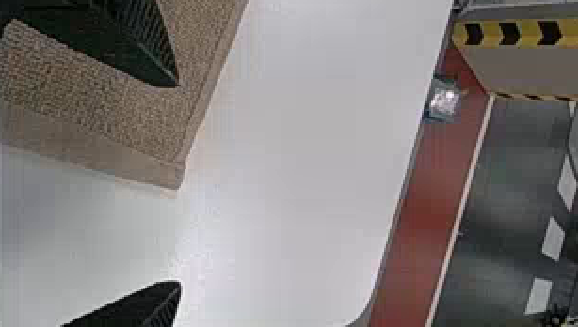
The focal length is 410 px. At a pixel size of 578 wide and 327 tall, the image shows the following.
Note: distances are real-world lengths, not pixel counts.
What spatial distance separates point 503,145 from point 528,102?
2.261 ft

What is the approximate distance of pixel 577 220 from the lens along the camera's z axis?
23.989ft

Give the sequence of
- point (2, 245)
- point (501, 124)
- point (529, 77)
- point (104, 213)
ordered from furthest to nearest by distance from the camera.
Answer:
point (501, 124) → point (529, 77) → point (104, 213) → point (2, 245)

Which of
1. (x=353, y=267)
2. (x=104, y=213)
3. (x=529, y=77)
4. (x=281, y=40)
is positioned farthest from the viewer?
(x=529, y=77)

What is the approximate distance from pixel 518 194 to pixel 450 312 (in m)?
1.689

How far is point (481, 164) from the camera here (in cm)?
295.4

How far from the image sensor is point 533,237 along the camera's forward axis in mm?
4826

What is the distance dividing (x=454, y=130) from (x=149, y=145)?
8.319 feet

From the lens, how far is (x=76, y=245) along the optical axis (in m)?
0.198

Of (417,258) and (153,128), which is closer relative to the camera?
(153,128)

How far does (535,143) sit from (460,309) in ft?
6.980

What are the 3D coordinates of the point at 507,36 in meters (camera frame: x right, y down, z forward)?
(1.133, -0.663, 2.022)

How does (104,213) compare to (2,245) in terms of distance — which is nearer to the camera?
(2,245)

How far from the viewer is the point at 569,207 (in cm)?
659.1

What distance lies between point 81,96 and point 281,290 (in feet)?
0.616

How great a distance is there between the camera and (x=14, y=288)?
0.183m

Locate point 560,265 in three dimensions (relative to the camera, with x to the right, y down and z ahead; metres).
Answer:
(4.933, 1.865, 6.795)

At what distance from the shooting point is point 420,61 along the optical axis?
0.398 m

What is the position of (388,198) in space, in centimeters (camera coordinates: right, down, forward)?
(9.9, 3.4, 39.3)

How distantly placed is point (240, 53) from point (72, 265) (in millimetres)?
140

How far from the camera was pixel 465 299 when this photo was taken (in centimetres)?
319.4

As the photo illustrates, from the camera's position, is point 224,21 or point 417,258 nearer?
point 224,21

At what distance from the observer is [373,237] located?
38.6cm
